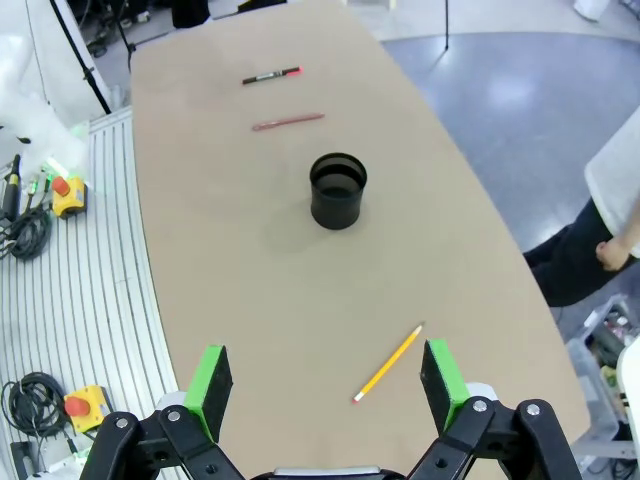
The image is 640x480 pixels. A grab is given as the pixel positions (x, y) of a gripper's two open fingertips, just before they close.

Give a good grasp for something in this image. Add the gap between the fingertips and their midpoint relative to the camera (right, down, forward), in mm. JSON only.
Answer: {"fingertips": [[307, 186], [366, 192]], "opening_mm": 90, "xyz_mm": [26, -91, 551]}

